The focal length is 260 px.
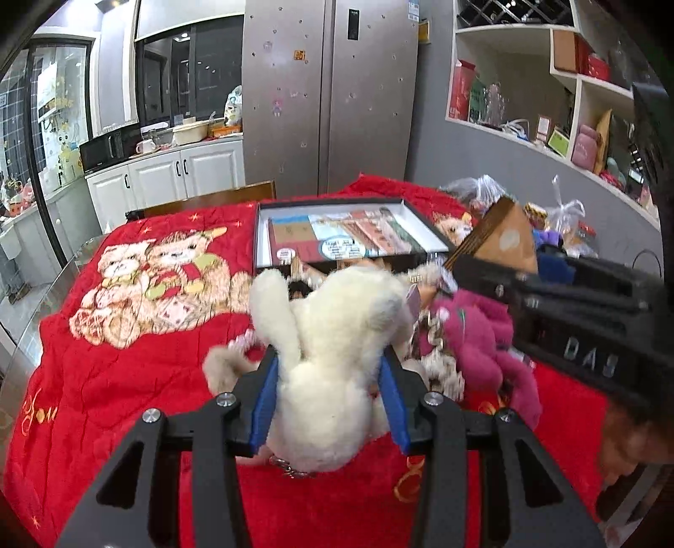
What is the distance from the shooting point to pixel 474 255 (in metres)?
0.125

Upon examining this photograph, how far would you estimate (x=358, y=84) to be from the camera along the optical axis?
102.2cm

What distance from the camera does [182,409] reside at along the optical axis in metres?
0.202

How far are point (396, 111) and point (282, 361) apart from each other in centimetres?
145.7

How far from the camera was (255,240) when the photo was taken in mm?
383

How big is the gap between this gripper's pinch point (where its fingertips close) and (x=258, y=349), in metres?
0.161

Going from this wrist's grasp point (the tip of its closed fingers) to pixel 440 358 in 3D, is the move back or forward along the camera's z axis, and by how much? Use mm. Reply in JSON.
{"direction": "forward", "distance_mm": 78}

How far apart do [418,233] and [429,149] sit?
102.2 cm

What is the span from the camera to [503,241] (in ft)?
0.355

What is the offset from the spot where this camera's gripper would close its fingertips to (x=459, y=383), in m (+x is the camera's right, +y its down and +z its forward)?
(0.113, 0.054, 0.064)

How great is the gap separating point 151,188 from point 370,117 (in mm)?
1528

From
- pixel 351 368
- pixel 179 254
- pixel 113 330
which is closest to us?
pixel 351 368

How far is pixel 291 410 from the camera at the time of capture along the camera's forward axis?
0.300ft

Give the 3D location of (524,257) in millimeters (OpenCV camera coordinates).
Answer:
(97, -13, 102)

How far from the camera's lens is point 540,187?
1.996 feet

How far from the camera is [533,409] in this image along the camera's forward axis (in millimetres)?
175

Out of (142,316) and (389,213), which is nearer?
(142,316)

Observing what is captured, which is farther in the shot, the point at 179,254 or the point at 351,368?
the point at 179,254

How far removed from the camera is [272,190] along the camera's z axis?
0.650 metres

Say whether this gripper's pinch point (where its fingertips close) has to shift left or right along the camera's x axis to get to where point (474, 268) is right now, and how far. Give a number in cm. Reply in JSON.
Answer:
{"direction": "right", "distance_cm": 7.6}

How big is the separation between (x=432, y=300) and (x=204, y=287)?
0.992 ft

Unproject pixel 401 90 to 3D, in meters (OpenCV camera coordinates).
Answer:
(0.377, -1.020, 1.063)

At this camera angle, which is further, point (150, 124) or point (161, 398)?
point (150, 124)

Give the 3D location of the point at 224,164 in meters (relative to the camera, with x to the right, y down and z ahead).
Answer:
(-0.712, -0.795, 1.506)

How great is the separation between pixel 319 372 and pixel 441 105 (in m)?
1.401

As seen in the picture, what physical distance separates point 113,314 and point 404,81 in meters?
1.521

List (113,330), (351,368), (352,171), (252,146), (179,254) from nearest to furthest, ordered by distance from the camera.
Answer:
(351,368) < (113,330) < (179,254) < (252,146) < (352,171)
